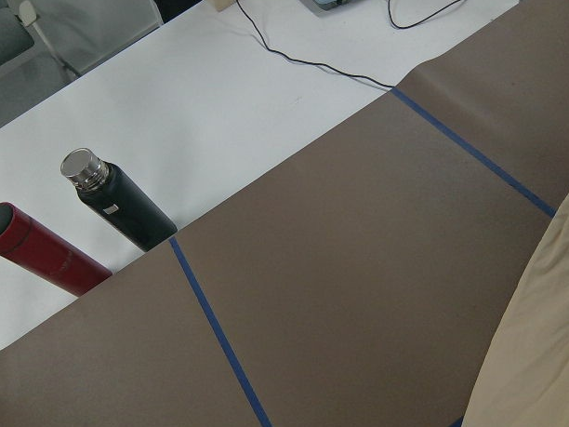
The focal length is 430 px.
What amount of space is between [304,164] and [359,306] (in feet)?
0.749

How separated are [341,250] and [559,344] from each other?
0.248 metres

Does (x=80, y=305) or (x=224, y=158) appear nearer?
(x=80, y=305)

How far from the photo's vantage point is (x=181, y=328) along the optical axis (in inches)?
21.63

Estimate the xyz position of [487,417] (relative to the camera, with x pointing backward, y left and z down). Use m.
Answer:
(-0.413, -0.195, 0.195)

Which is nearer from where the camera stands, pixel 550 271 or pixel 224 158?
pixel 550 271

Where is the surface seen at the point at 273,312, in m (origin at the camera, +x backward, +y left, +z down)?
(-0.529, 0.013, 0.121)

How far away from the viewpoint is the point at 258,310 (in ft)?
1.757

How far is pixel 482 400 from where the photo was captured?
420 millimetres

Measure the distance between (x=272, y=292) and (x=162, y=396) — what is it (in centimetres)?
17.9

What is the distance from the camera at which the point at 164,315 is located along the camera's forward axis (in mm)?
565

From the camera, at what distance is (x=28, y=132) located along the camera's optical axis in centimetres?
103.3

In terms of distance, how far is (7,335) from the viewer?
2.428 ft

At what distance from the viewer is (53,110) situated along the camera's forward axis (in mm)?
1052

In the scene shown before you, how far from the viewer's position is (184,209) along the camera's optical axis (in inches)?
30.88

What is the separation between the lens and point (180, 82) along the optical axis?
978 millimetres

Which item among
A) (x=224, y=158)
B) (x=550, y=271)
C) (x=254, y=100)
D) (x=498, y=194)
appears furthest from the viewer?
(x=254, y=100)

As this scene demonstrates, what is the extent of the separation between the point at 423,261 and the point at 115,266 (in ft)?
1.713

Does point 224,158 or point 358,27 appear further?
point 358,27

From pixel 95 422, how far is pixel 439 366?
0.405 m

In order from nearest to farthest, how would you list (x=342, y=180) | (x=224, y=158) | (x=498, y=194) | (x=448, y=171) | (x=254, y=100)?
1. (x=498, y=194)
2. (x=448, y=171)
3. (x=342, y=180)
4. (x=224, y=158)
5. (x=254, y=100)

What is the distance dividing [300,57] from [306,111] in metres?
0.158

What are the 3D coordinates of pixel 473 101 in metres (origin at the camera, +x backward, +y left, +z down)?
(-0.610, -0.266, -0.157)
